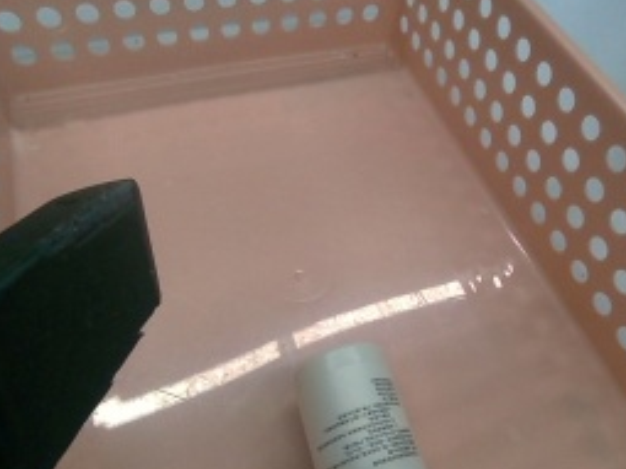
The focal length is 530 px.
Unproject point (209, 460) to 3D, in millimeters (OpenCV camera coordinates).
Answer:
(-32, 72, 175)

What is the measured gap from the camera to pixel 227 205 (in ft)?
0.77

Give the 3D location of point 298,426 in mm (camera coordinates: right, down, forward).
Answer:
(-4, 64, 181)

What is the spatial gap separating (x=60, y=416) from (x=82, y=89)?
232mm

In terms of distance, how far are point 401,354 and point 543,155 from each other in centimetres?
9.5

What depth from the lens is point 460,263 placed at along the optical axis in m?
0.22

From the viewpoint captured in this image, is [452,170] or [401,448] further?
[452,170]

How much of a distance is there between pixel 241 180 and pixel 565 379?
157mm

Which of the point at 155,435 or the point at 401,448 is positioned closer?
the point at 401,448

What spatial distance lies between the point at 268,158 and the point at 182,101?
0.05m

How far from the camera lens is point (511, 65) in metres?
0.20

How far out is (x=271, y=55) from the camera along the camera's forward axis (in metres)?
0.28

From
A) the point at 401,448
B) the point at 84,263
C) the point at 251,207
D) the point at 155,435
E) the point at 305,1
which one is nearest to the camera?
the point at 84,263

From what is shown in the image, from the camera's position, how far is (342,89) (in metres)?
0.28

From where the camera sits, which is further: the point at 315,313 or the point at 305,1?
the point at 305,1

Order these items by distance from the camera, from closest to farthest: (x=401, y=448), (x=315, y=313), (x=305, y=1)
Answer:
(x=401, y=448) < (x=315, y=313) < (x=305, y=1)

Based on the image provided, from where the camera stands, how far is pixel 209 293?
0.21 metres

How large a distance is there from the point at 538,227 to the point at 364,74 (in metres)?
0.13

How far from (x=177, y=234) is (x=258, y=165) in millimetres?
49

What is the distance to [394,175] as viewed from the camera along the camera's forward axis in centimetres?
24.5

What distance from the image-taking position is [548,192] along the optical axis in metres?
0.20

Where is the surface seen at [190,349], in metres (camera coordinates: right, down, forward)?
(-0.042, 0.041, 0.196)

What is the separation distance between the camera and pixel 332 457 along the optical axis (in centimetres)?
14.8
